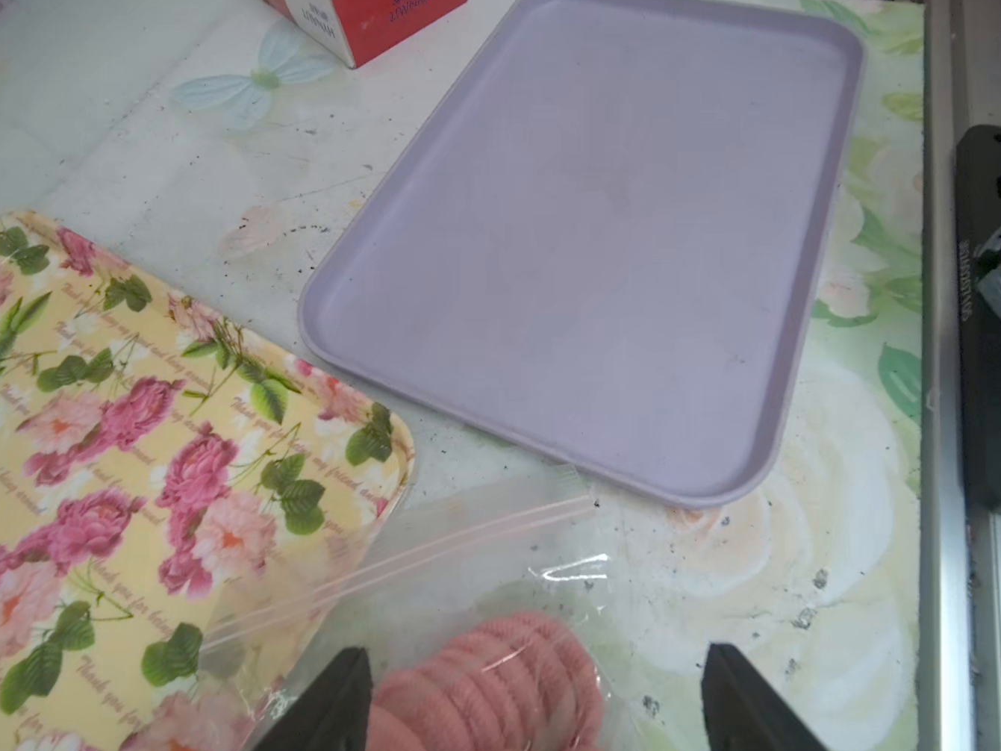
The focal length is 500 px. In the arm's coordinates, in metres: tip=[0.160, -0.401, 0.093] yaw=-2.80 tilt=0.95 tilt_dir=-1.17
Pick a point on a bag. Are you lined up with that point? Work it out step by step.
Bag: pixel (461, 534)
Spot straight below the gripper: (560, 675)
Error right in the image ≈ -0.039 m
Error up in the image ≈ 0.046 m
Image right, in the arm's axes = (cos(yaw), sin(yaw)) = (cos(-2.80), sin(-2.80)) = (-0.942, -0.335)
Image up, in the arm's axes = (-sin(yaw), cos(yaw)) = (0.335, -0.942)
Move = error right × image right + error up × image up = -0.039 × (-0.942, -0.335) + 0.046 × (0.335, -0.942) = (0.052, -0.030) m
Goal = tip + move = (0.160, -0.401) + (0.052, -0.030) = (0.212, -0.431) m
Length of the move = √(0.052² + (-0.030)²) = 0.060 m
Lined up (within 0.02 m)? 0.060 ≥ 0.02, so no
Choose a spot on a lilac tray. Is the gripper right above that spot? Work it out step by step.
Lilac tray: pixel (577, 231)
Spot straight below the gripper: (560, 675)
Error right in the image ≈ 0.010 m
Error up in the image ≈ 0.191 m
Image right, in the arm's axes = (cos(yaw), sin(yaw)) = (cos(-2.80), sin(-2.80)) = (-0.942, -0.335)
Image up, in the arm's axes = (-sin(yaw), cos(yaw)) = (0.335, -0.942)
Move = error right × image right + error up × image up = 0.010 × (-0.942, -0.335) + 0.191 × (0.335, -0.942) = (0.055, -0.183) m
Goal = tip + move = (0.160, -0.401) + (0.055, -0.183) = (0.215, -0.584) m
Length of the move = √(0.055² + (-0.183)²) = 0.191 m
Lined up (within 0.02 m)? 0.191 ≥ 0.02, so no
